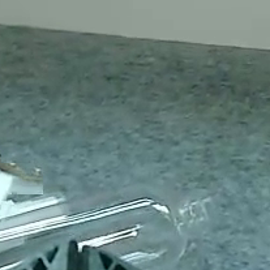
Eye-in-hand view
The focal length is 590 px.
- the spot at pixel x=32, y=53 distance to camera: 43.6 centimetres
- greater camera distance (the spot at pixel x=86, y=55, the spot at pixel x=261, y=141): the spot at pixel x=86, y=55
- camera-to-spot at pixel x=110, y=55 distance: 43.5 centimetres
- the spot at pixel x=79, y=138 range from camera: 34.9 centimetres
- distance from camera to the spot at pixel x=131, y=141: 34.7 centimetres
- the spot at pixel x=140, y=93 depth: 39.2 centimetres
